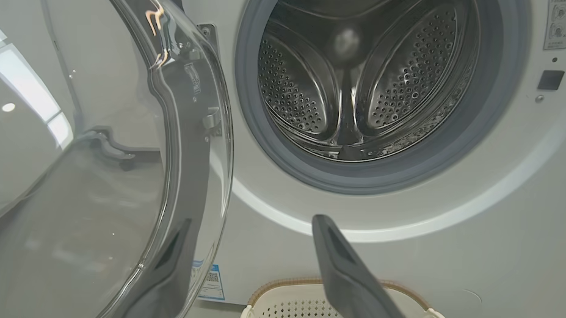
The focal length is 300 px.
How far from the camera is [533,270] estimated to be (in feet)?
1.558

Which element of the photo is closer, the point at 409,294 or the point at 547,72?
the point at 547,72

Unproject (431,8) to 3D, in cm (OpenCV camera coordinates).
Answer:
(26.8, -27.3, 59.9)

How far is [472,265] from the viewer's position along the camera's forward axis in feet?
1.577

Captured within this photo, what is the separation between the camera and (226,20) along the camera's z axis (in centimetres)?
37.7

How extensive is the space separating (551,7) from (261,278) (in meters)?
0.533

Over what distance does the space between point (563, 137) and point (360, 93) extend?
1.175 ft

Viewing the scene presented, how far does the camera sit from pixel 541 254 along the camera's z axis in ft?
1.514

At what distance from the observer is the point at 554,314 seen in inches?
24.35

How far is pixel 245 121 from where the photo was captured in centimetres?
43.3

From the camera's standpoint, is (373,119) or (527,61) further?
(373,119)

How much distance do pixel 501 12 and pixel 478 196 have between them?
0.234m

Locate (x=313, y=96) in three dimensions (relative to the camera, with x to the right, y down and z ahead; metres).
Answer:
(0.065, -0.136, 0.694)

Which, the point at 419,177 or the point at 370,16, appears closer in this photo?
the point at 419,177

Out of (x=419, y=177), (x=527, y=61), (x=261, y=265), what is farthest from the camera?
(x=261, y=265)

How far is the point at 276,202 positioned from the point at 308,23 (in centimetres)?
36.0

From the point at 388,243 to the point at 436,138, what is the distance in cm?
16.9

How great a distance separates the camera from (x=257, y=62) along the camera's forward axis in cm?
39.5

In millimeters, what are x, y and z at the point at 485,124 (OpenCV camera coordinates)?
(251, -42, 406)

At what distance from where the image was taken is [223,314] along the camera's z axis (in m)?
0.587

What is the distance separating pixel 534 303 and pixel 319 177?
1.912 feet

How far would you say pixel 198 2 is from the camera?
365 millimetres

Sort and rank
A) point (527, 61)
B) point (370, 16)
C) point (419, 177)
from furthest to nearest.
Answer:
1. point (370, 16)
2. point (419, 177)
3. point (527, 61)
